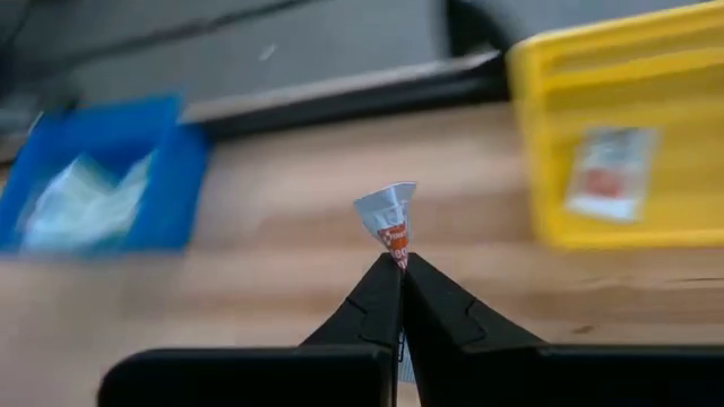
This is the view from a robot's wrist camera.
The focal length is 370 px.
Of the two, the spot at pixel (472, 243) and the spot at pixel (363, 138), the one nearest the camera is the spot at pixel (472, 243).
The camera is separated from the spot at pixel (580, 239) by 0.194 meters.
The direct distance between the spot at pixel (455, 197) and the spot at pixel (472, 243) works out to 0.032 meters.
Measured from the camera, the farther of the spot at pixel (455, 197) and the spot at pixel (289, 159) is the spot at pixel (289, 159).
The picture puts the spot at pixel (164, 175) at a depth of 0.254 meters.
Measured from the camera, the spot at pixel (110, 232) is 0.281 meters away.
